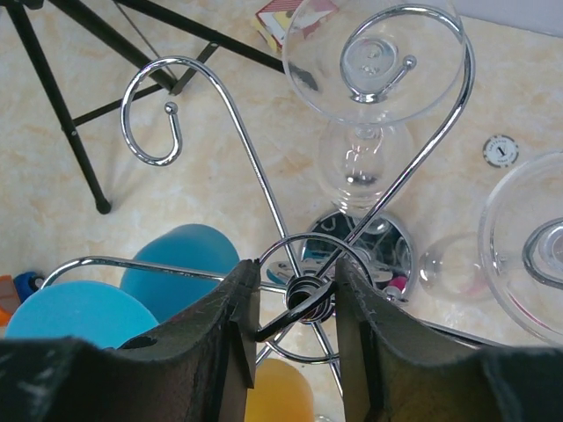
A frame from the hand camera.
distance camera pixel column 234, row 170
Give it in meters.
From the lens, pixel column 234, row 170 is about 0.528 meters away.

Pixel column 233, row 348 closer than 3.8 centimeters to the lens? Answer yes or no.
no

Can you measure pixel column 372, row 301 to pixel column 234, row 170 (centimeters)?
The segment joining pixel column 372, row 301 and pixel column 234, row 170 has a length of 44.7 centimeters.

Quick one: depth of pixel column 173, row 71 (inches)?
In this image, the depth of pixel column 173, row 71 is roughly 21.8 inches.

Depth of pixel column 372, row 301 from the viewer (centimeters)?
The range from the camera to pixel column 372, row 301 is 9.7 centimeters.

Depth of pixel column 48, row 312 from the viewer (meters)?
The z-distance from the camera to pixel column 48, row 312 is 0.147 meters.

